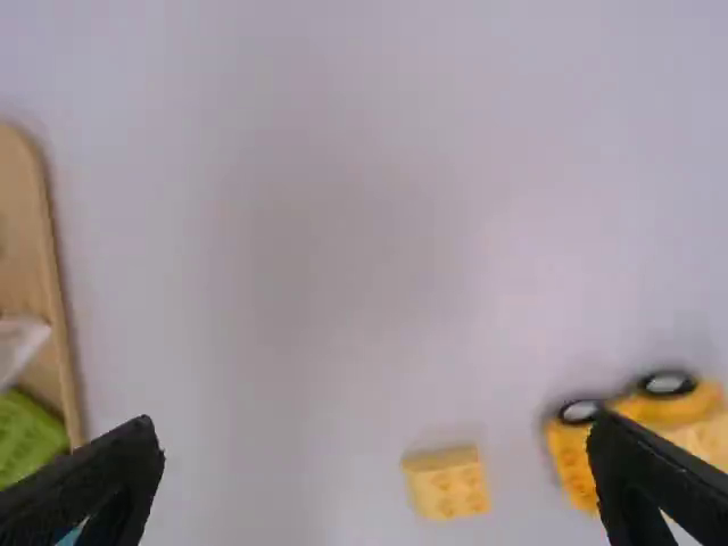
**If a reach ended at the wheeled yellow car instead of the pale yellow studded block located at (446, 480), which way must the arm go to fix it, left or right?**
Left.

**If the wheeled yellow car were pushed directly away from the pale yellow studded block located at (446, 480), would it move to the right or left in the image?**
Right.

